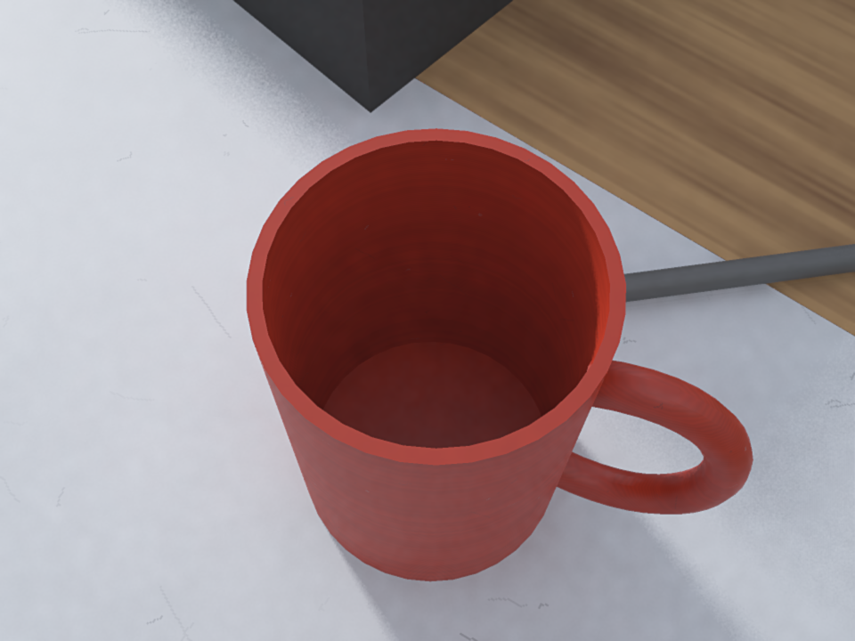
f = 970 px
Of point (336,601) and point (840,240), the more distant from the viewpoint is point (840,240).
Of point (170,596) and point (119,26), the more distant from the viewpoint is point (119,26).
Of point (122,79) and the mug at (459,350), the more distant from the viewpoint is point (122,79).
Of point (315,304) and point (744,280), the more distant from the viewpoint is point (744,280).
